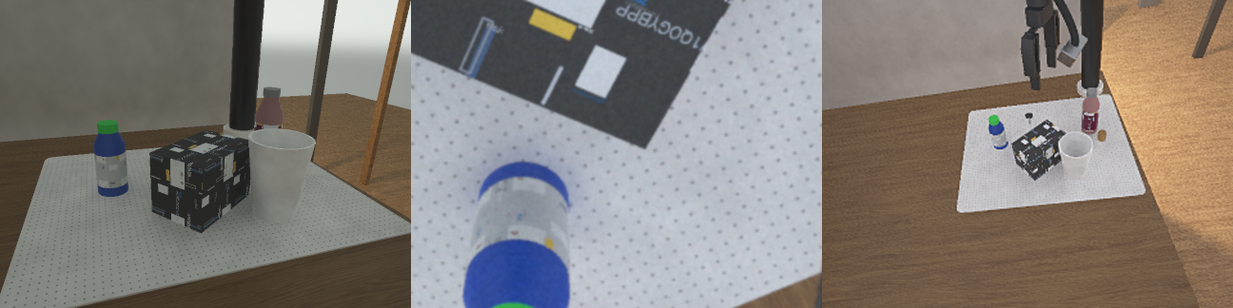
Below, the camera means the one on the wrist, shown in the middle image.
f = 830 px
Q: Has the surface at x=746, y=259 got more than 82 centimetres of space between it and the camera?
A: No
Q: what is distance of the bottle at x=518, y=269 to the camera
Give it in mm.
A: 347 millimetres
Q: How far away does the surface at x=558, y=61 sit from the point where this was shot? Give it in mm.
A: 292 millimetres
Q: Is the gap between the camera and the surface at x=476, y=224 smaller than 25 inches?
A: Yes
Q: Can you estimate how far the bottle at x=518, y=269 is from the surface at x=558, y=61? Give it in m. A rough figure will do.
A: 0.10 metres
